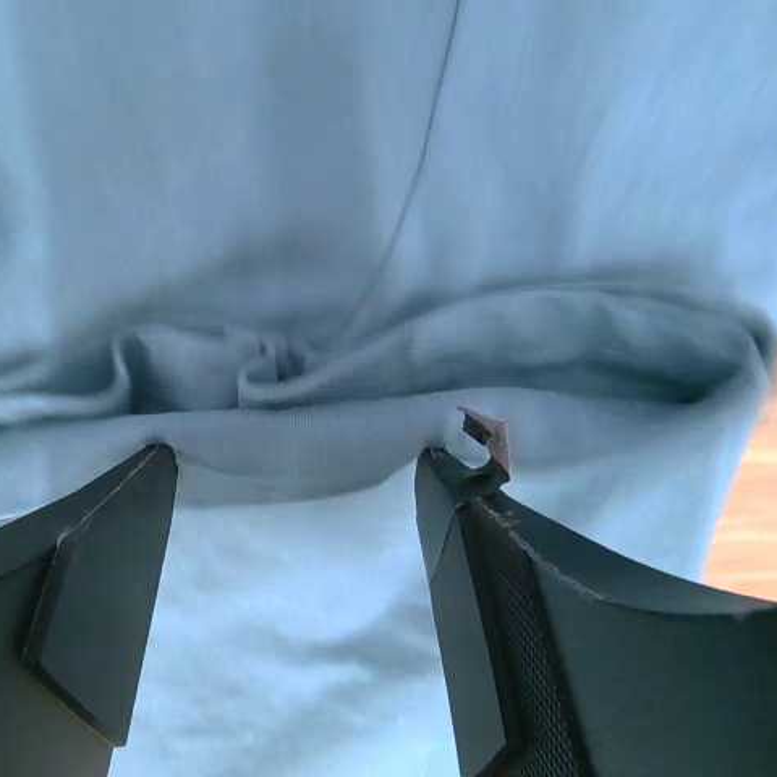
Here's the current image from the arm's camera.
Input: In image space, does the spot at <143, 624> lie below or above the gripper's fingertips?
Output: below
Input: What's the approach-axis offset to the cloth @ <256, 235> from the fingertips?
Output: ~0.044 m
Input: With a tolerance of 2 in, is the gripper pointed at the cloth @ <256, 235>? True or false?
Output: true
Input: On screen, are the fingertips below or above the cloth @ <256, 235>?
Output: below
